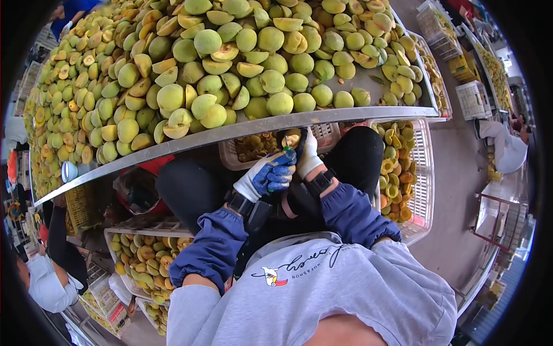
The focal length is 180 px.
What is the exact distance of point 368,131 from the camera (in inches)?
16.48

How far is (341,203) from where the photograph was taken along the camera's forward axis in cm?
33.5

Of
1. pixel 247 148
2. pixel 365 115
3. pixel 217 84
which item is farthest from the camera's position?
pixel 247 148

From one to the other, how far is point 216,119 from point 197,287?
300mm

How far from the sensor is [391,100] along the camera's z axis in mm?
377

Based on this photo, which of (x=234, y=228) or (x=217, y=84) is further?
(x=234, y=228)

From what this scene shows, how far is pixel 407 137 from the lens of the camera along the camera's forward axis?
56.9cm

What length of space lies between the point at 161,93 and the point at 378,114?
464 millimetres

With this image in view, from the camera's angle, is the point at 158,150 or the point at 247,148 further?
the point at 247,148

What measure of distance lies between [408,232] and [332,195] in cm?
60.4

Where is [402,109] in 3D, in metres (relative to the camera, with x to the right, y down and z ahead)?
(0.342, -0.167, 0.340)

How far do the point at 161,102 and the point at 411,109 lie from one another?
0.597 meters

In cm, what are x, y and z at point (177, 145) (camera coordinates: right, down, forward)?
(-18.8, -5.9, 32.0)

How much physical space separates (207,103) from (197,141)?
0.078 meters

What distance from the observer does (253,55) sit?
0.297m

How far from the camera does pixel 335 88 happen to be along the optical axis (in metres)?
0.375

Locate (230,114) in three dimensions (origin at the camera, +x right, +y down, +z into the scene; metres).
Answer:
(-0.086, -0.128, 0.355)

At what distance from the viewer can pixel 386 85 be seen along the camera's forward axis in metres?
0.394

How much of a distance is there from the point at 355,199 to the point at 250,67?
1.101 feet

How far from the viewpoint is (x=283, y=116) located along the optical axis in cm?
32.7

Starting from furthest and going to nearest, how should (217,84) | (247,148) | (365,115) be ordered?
(247,148), (365,115), (217,84)

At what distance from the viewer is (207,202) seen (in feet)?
1.201
